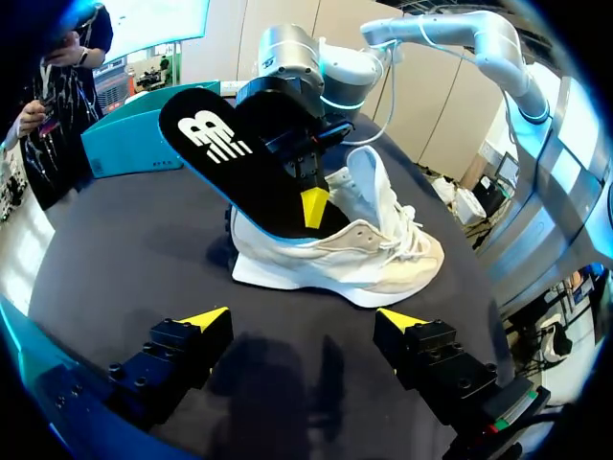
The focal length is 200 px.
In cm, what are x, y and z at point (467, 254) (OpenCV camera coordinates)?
(35.4, 4.4, 33.3)

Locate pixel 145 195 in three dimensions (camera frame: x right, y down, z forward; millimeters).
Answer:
(-304, -73, 292)

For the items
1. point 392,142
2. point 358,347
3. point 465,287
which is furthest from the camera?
point 392,142

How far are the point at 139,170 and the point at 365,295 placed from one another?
1.669ft

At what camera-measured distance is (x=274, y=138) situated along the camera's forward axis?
0.216 metres

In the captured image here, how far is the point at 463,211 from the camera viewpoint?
1.749 m

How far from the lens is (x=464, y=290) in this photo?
269 mm

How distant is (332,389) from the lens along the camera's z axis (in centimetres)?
16.3

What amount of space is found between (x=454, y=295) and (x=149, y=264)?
0.468 metres

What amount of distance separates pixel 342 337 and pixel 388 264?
0.097m

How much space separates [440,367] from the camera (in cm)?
4.5

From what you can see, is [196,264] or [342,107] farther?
[342,107]

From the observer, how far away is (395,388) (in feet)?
0.541

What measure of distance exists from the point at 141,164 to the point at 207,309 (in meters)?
0.369

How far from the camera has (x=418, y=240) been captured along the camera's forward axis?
22.4 centimetres

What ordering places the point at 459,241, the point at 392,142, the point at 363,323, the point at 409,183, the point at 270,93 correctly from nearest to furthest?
the point at 270,93
the point at 363,323
the point at 459,241
the point at 409,183
the point at 392,142

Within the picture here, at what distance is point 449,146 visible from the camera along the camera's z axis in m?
1.976

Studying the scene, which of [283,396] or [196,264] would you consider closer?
[283,396]

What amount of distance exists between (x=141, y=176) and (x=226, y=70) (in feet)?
7.264

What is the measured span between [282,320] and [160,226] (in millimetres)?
231

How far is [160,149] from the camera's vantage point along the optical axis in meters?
0.309

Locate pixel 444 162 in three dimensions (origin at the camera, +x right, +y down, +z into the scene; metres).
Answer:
(1.931, -0.990, 2.179)

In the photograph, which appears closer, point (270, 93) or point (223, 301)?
point (270, 93)
